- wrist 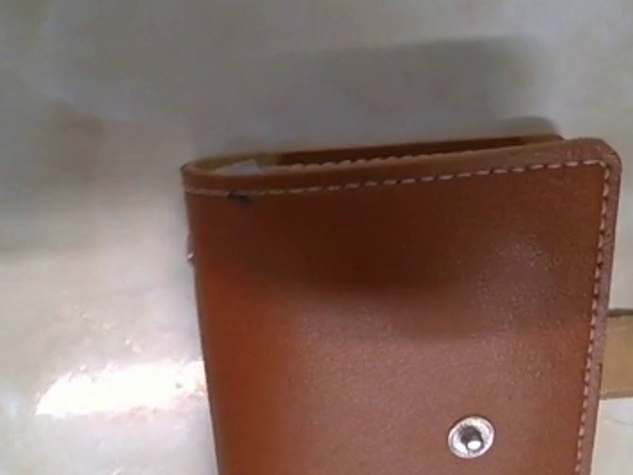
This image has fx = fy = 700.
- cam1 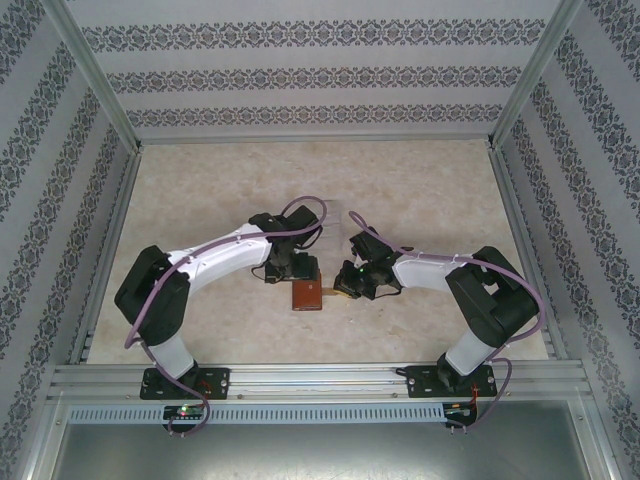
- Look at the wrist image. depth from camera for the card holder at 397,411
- 0.129 metres.
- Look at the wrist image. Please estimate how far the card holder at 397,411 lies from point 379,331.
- 0.017 metres.
